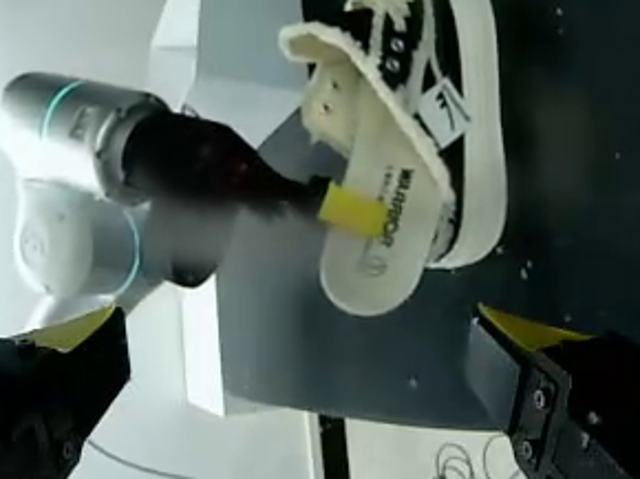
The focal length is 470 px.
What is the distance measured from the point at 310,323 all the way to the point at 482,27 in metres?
0.356

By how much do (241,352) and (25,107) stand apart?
0.481m

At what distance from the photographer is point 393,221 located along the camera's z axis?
27.7cm

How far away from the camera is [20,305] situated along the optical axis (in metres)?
1.329

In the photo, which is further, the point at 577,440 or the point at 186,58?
the point at 186,58

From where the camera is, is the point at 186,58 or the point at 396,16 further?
the point at 186,58

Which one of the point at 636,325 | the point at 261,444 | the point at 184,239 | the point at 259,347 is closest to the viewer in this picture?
the point at 636,325

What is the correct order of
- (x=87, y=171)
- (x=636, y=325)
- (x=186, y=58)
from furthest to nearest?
(x=186, y=58) > (x=87, y=171) > (x=636, y=325)

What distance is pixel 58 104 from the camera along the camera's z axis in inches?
13.21

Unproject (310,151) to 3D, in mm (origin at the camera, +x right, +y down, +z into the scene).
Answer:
(-11, -101, 528)

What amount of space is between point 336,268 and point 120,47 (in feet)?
5.540

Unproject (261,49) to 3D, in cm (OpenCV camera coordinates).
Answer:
(-6.8, -21.9, 50.7)

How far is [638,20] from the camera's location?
191mm

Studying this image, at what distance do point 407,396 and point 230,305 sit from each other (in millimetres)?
438

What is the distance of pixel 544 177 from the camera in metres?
0.261

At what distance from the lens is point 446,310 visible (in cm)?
33.6

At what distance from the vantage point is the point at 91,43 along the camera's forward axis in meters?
1.524

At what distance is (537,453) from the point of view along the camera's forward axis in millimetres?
76

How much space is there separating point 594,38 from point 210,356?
129.7 centimetres

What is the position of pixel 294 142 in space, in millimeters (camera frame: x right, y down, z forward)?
(-31, -118, 560)

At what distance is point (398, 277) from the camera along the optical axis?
0.275 metres

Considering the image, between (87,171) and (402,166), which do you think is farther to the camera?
(87,171)

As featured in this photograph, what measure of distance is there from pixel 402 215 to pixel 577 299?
11.8 centimetres
